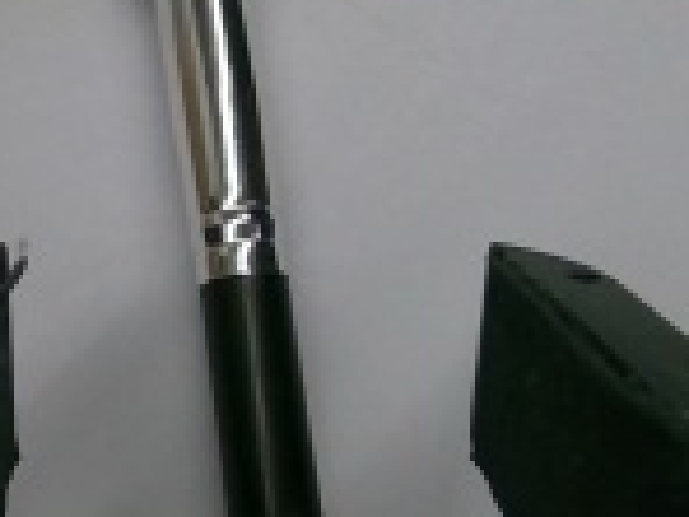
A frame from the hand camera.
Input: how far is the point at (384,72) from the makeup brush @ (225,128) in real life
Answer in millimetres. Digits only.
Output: 34
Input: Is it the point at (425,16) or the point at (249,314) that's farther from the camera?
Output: point at (425,16)
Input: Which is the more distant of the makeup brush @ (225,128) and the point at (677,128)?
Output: point at (677,128)
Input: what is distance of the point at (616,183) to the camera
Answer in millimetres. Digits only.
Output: 156
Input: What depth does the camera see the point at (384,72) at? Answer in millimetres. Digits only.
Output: 154
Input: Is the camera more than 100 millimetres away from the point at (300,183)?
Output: Yes
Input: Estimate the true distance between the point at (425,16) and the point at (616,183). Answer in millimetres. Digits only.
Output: 37
